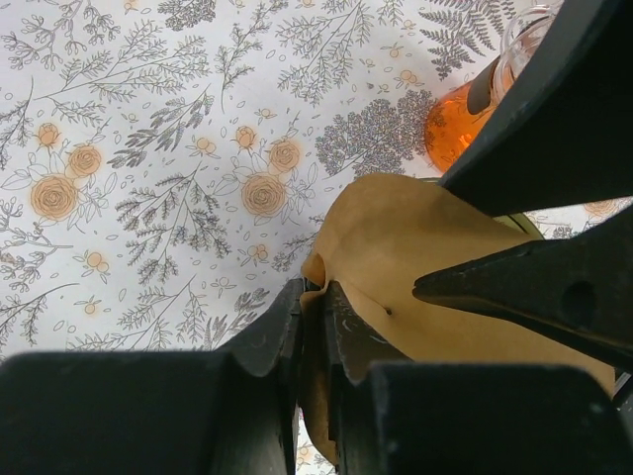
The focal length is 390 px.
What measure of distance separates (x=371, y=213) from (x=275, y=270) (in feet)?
0.658

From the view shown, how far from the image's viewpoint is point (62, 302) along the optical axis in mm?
329

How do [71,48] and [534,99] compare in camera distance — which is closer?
[534,99]

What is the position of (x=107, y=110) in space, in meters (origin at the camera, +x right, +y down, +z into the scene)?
(-0.189, -0.118, 0.343)

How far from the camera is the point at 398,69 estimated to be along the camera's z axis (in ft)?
1.209

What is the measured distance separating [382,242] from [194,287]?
22.9cm

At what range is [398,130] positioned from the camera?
0.364m

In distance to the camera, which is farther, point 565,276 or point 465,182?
point 465,182

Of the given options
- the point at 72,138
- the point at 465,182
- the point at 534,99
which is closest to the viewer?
the point at 534,99

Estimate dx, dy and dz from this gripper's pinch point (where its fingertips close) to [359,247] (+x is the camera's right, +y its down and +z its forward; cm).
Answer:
(1.9, -1.7, 0.9)

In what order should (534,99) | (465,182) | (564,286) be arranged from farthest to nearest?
(465,182) → (534,99) → (564,286)

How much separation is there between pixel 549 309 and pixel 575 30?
5.2cm

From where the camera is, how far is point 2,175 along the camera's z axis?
0.332 meters

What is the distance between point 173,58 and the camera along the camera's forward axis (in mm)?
351

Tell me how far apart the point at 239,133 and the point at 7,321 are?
0.256 meters

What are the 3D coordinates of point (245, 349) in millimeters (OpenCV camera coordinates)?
(-15, 23, 81)

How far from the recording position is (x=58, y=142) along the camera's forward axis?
33.8 cm

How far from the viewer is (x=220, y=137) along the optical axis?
350 millimetres

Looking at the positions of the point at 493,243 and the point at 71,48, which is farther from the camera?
the point at 71,48

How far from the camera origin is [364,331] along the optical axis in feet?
0.309

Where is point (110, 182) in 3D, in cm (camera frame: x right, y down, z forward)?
(-18.4, -5.2, 33.9)

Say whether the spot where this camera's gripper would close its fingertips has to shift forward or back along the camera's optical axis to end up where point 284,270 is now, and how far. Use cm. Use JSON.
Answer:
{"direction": "forward", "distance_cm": 19.7}

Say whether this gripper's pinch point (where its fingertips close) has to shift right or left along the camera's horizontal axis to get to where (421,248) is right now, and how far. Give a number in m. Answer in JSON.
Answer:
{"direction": "right", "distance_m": 0.044}

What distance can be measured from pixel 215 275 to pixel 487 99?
0.842ft

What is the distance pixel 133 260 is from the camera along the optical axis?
0.336 metres

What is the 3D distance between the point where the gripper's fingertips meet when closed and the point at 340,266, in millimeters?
15

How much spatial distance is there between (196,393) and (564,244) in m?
0.061
